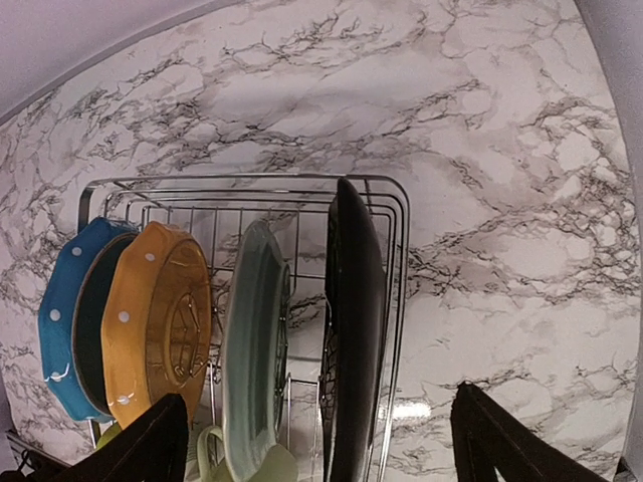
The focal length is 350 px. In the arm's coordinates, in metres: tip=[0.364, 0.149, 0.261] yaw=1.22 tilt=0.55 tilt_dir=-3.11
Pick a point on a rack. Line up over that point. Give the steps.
Rack: at (213, 206)
Spot straight below the gripper: (340, 370)
Gap right in the picture ~ -0.173 m
Gap up in the picture ~ 0.101 m
Picture right, in the arm's axes = (cos(yaw), sin(yaw)) = (cos(1.22), sin(1.22)) = (0.344, 0.939)
Picture up, in the arm's axes = (-sin(yaw), cos(yaw)) = (-0.939, 0.344)
Move = gap right * picture right + gap up * picture up = -0.173 * (0.344, 0.939) + 0.101 * (-0.939, 0.344) = (-0.154, -0.128) m
New position = tip + move = (0.364, 0.149) + (-0.154, -0.128) = (0.210, 0.021) m
Length of the move = sqrt((-0.154)**2 + (-0.128)**2) = 0.200 m
Already lined up (within 0.02 m)? 0.200 >= 0.02, so no
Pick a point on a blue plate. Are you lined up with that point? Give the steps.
Blue plate: at (70, 316)
Spot straight below the gripper: (340, 370)
Gap right in the picture ~ -0.188 m
Gap up in the picture ~ 0.002 m
Picture right, in the arm's axes = (cos(yaw), sin(yaw)) = (cos(1.22), sin(1.22)) = (0.344, 0.939)
Picture up, in the arm's axes = (-sin(yaw), cos(yaw)) = (-0.939, 0.344)
Move = gap right * picture right + gap up * picture up = -0.188 * (0.344, 0.939) + 0.002 * (-0.939, 0.344) = (-0.067, -0.176) m
New position = tip + move = (0.364, 0.149) + (-0.067, -0.176) = (0.297, -0.027) m
Length of the move = sqrt((-0.067)**2 + (-0.176)**2) = 0.188 m
Lined up (within 0.02 m)? 0.188 >= 0.02, so no
